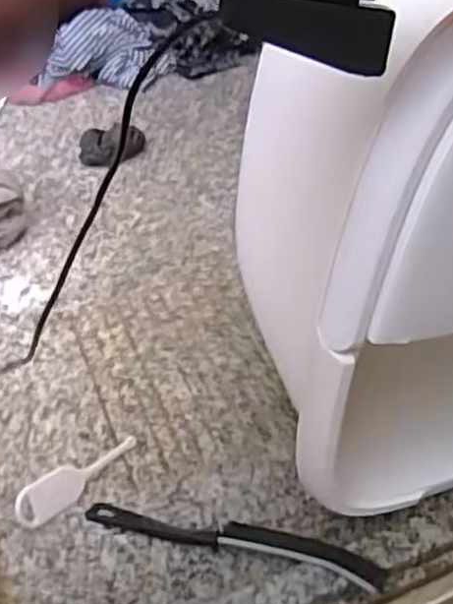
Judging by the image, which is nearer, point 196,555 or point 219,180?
point 196,555

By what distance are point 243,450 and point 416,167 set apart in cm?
34.0

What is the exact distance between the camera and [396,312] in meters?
0.398

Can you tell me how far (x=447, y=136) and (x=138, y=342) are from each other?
43.6 cm

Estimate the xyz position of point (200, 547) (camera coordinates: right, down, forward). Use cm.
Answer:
(-1.7, 18.0, 56.7)

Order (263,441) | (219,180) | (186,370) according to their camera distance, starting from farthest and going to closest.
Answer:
(219,180)
(186,370)
(263,441)

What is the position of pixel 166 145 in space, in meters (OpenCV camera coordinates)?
(-0.073, -0.200, 0.977)

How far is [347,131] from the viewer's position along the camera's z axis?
1.602 feet

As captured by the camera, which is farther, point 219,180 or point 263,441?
point 219,180

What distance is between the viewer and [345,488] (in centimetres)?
51.7

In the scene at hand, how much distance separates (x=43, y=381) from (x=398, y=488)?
0.327m

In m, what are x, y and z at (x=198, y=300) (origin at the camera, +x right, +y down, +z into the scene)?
(-0.026, -0.002, 0.759)

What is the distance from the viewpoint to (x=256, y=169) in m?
0.556

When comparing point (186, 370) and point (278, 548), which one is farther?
point (186, 370)

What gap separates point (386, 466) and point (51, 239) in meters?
0.468

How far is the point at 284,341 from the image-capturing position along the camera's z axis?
54.5 centimetres

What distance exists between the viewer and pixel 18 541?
580mm

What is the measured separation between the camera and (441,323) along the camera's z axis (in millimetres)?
410

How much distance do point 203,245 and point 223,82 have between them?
386 mm

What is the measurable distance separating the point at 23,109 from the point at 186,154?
244 millimetres

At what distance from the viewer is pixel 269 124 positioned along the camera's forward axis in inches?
21.09

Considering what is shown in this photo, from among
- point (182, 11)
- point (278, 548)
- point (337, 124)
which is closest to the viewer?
point (337, 124)

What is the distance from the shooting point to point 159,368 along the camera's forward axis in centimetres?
69.8
